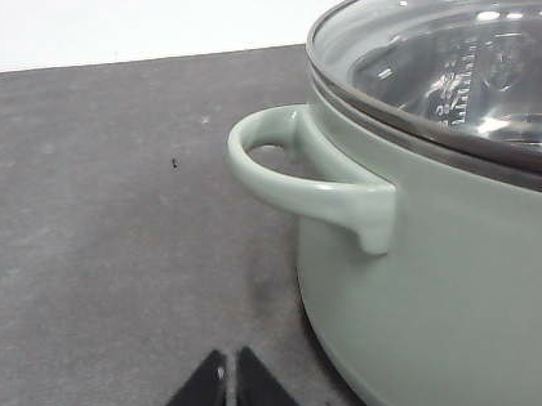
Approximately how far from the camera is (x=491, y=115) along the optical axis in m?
0.339

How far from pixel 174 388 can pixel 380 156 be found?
15.8 centimetres

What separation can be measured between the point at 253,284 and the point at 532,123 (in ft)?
0.600

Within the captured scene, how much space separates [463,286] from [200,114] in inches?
16.52

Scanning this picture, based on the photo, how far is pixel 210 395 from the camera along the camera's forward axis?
0.103 meters

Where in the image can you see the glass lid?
(493,59)

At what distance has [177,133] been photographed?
1.700 ft

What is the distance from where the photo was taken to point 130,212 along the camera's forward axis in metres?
0.407

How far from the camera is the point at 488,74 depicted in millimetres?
330

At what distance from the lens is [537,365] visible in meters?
0.166

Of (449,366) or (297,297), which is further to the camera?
(297,297)

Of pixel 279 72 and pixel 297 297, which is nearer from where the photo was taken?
pixel 297 297

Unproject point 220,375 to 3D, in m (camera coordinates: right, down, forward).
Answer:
(-0.010, 0.034, 0.112)

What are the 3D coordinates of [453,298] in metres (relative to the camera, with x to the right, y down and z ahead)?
(0.053, 0.028, 0.174)

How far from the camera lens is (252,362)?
0.120 m

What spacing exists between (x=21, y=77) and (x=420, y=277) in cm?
62.4

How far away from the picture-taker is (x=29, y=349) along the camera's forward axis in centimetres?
29.5

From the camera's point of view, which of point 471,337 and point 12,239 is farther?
point 12,239

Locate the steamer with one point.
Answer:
(467, 304)
